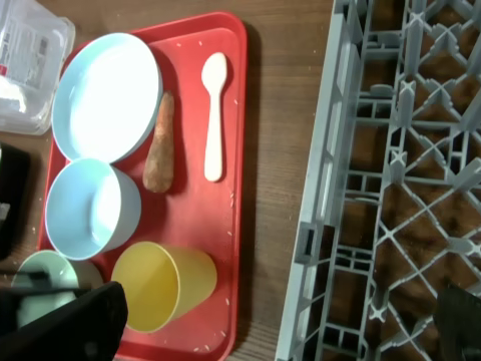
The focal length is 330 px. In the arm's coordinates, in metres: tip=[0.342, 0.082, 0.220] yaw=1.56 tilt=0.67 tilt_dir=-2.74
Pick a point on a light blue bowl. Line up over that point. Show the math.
Light blue bowl: at (93, 207)
Going straight down, the gripper lands at: (352, 258)
Error right in the picture: about -0.333 m
Error up in the picture: about 0.055 m
Picture right, in the arm's axes = (cos(yaw), sin(yaw)) = (cos(1.56), sin(1.56)) = (0.011, 1.000)
Picture up, in the arm's axes = (-sin(yaw), cos(yaw)) = (-1.000, 0.011)
Move = error right * picture right + error up * picture up = -0.333 * (0.011, 1.000) + 0.055 * (-1.000, 0.011) = (-0.059, -0.332) m
New position = tip + move = (0.342, 0.082) + (-0.059, -0.332) = (0.283, -0.250) m
Distance to move = sqrt((-0.059)^2 + (-0.332)^2) = 0.337 m
Lined up before moving (within 0.02 m)? 0.337 >= 0.02, so no
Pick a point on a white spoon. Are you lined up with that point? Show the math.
White spoon: at (215, 68)
Going straight down, the gripper lands at: (352, 258)
Error right in the picture: about -0.155 m
Error up in the picture: about 0.217 m
Picture right, in the arm's axes = (cos(yaw), sin(yaw)) = (cos(1.56), sin(1.56)) = (0.011, 1.000)
Picture up, in the arm's axes = (-sin(yaw), cos(yaw)) = (-1.000, 0.011)
Move = error right * picture right + error up * picture up = -0.155 * (0.011, 1.000) + 0.217 * (-1.000, 0.011) = (-0.219, -0.153) m
New position = tip + move = (0.342, 0.082) + (-0.219, -0.153) = (0.123, -0.071) m
Distance to move = sqrt((-0.219)^2 + (-0.153)^2) = 0.267 m
Lined up (within 0.02 m)? 0.267 >= 0.02, so no
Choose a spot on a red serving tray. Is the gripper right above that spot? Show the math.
Red serving tray: at (190, 216)
Going straight down, the gripper lands at: (352, 258)
Error right in the picture: about -0.183 m
Error up in the picture: about 0.042 m
Picture right, in the arm's axes = (cos(yaw), sin(yaw)) = (cos(1.56), sin(1.56)) = (0.011, 1.000)
Picture up, in the arm's axes = (-sin(yaw), cos(yaw)) = (-1.000, 0.011)
Move = error right * picture right + error up * picture up = -0.183 * (0.011, 1.000) + 0.042 * (-1.000, 0.011) = (-0.044, -0.183) m
New position = tip + move = (0.342, 0.082) + (-0.044, -0.183) = (0.298, -0.101) m
Distance to move = sqrt((-0.044)^2 + (-0.183)^2) = 0.188 m
Lined up (within 0.02 m)? 0.188 >= 0.02, so no
